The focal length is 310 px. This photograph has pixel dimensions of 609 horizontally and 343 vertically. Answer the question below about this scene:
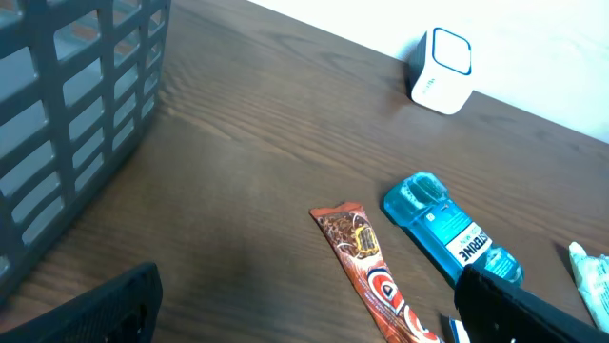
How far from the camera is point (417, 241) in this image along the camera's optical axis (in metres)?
0.299

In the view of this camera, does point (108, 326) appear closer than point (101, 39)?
Yes

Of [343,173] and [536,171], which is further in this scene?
[536,171]

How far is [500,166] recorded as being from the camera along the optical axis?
461 millimetres

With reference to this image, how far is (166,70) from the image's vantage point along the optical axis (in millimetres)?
339

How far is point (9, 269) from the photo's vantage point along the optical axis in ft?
0.493

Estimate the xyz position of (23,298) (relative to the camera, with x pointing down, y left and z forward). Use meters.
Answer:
(0.072, 0.162, 0.175)

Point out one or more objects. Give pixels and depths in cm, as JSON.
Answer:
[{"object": "teal mouthwash bottle", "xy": [447, 229], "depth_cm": 28.4}, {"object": "white-green packet", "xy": [594, 276], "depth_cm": 33.3}, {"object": "brown snack bar", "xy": [366, 272], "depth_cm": 24.9}, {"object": "large grey slatted basket", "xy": [66, 113], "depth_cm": 13.4}]

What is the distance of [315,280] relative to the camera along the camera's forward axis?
0.244 meters

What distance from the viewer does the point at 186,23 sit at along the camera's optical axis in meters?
0.416

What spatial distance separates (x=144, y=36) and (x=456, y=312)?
0.316 metres

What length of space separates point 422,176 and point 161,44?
0.261 meters

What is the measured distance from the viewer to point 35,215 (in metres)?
0.148

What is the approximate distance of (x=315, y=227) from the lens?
0.276 metres

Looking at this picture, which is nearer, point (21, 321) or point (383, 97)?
point (21, 321)

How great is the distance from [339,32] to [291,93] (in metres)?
0.246

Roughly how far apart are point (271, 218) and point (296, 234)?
25 millimetres

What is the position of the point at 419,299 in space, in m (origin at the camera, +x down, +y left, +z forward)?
(0.110, -0.097, 0.265)
